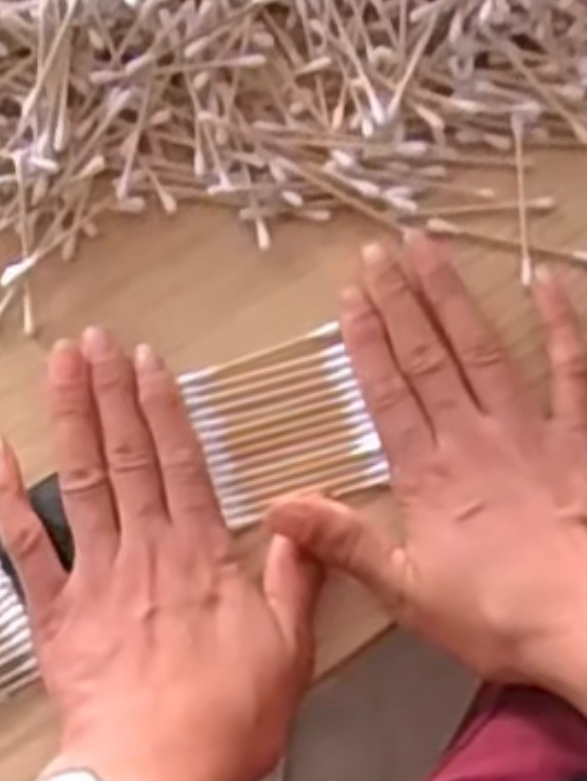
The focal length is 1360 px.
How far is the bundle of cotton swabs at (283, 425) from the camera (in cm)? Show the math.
Endpoints: (205, 457), (365, 401)
Real size ~ 6.8 cm
Size in pixels = sqrt((365 - 205)**2 + (457 - 401)**2) = 170 px
Distance = focal length * real size / size in pixels = 1360 * 6.8 / 170 = 54.4 cm
